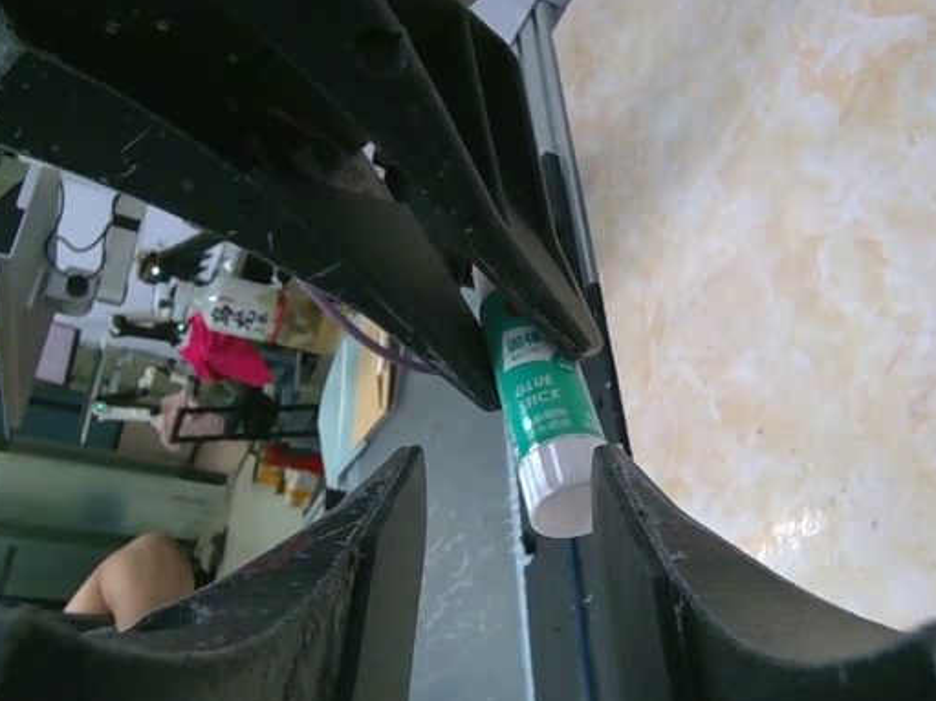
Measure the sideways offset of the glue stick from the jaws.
right by 0.7 centimeters
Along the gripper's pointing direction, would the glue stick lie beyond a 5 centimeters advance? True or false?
false
